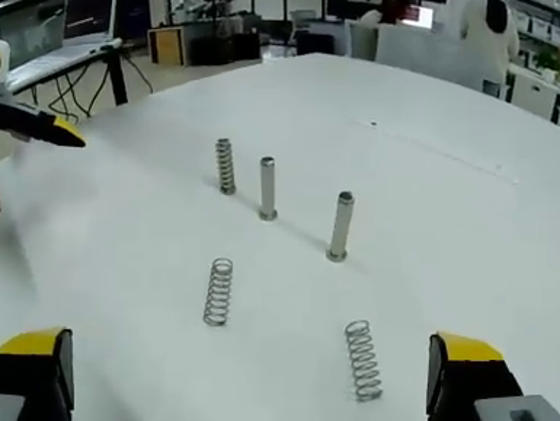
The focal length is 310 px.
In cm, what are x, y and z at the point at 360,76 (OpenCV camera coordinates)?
(23.0, -36.8, 78.2)

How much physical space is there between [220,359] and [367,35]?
2.07m

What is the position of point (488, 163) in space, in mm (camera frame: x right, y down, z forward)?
(324, -68, 394)

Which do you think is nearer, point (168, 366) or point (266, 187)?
point (168, 366)

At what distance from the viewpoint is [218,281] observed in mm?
224

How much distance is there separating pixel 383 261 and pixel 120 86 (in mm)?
767

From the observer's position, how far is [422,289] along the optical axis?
219 millimetres

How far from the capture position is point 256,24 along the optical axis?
16.104ft

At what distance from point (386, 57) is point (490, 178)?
0.90m

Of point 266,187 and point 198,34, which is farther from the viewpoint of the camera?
point 198,34

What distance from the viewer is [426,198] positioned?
0.32 m

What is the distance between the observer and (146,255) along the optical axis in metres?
0.24

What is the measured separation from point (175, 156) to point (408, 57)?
3.402ft

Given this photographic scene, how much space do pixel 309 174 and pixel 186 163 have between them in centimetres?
15.2

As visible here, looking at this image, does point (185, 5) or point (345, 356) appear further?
point (185, 5)

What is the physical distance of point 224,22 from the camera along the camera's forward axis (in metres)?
4.62

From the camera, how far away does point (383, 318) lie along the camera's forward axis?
200 millimetres

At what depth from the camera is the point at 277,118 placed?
496 mm

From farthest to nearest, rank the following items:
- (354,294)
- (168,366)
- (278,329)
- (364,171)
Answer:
(364,171) → (354,294) → (278,329) → (168,366)

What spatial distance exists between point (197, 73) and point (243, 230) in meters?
4.51

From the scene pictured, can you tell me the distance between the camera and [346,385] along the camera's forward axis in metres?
0.16

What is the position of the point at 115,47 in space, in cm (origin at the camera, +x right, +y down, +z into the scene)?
(-30.4, -31.1, 46.3)

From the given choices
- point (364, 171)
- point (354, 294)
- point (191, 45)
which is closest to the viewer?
point (354, 294)
